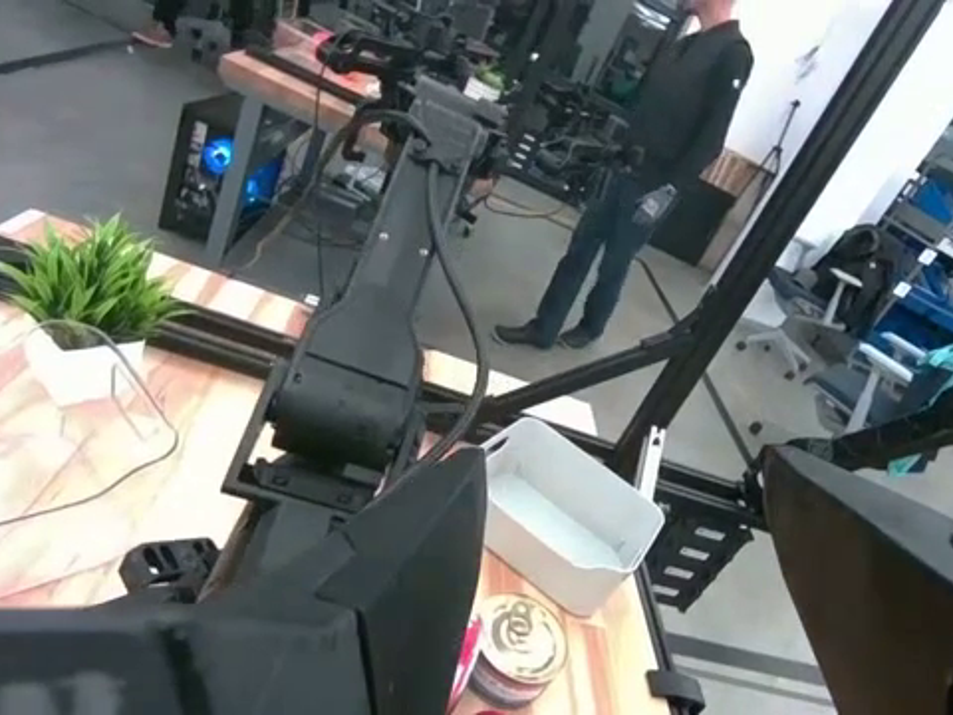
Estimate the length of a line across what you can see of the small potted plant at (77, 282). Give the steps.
True size ≈ 12.4 cm
Opposite edges: (48, 225), (119, 363)
Apparent size = sqrt((119 - 48)^2 + (363 - 225)^2) = 155 px
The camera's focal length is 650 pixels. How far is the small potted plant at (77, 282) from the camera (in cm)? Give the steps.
Distance from the camera = focal length * true size / apparent size = 650 * 12.4 / 155 = 52.0 cm
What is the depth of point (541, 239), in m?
4.21
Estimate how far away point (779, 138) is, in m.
4.60
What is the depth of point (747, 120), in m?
4.55
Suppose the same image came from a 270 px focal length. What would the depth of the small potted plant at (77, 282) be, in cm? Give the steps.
Distance from the camera = focal length * true size / apparent size = 270 * 12.4 / 155 = 21.6 cm
